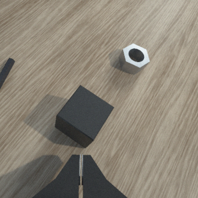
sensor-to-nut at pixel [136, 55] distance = 25.3 cm
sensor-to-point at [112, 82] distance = 23.3 cm
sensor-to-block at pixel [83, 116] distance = 16.4 cm
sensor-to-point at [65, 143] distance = 18.8 cm
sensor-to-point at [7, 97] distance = 19.2 cm
